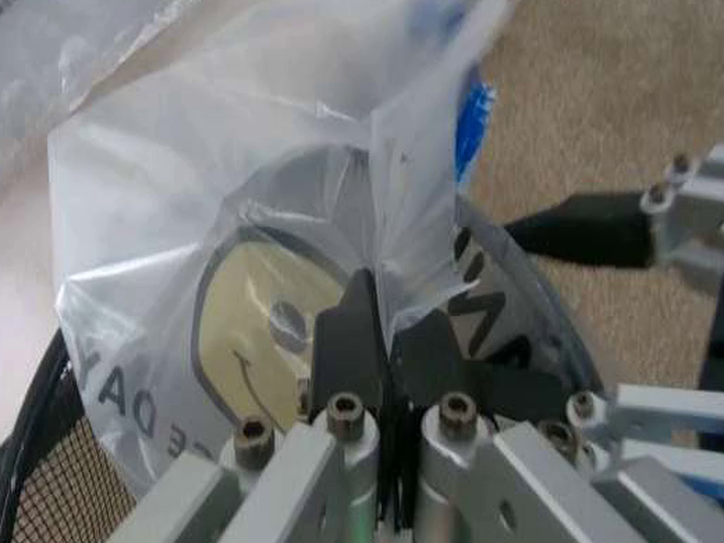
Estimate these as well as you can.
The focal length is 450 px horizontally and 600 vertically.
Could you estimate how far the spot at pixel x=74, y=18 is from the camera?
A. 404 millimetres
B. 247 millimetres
B
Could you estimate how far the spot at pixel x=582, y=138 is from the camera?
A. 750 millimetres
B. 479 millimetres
B
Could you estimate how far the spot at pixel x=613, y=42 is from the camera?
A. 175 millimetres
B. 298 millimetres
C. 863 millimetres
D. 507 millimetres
D
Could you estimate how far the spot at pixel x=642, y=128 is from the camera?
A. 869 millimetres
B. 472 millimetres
B
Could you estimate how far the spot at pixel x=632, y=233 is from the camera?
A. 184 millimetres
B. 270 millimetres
A
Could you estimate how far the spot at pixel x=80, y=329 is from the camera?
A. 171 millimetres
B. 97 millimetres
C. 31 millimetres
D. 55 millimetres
A
